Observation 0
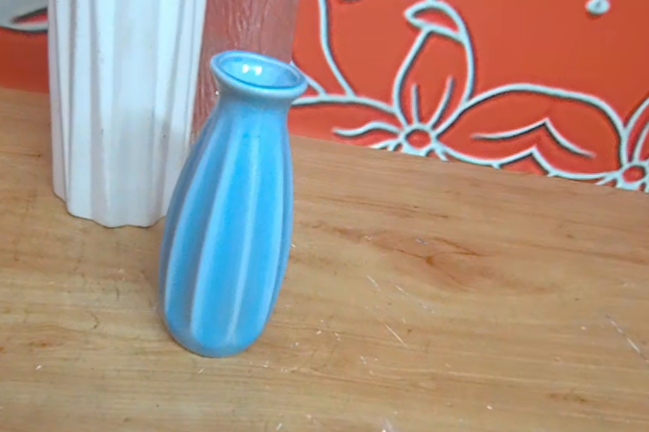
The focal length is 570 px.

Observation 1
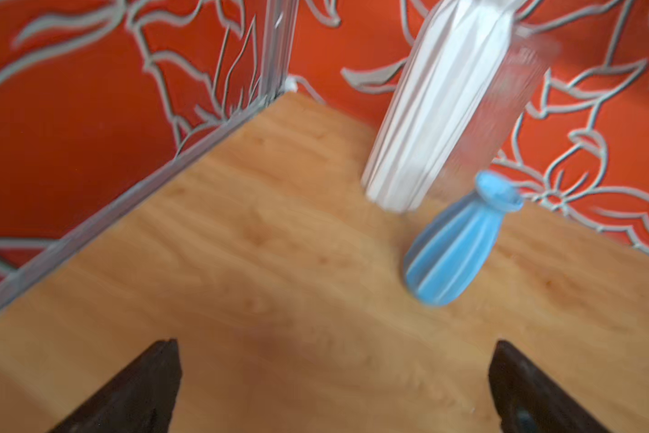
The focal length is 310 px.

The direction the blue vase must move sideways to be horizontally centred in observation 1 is left.
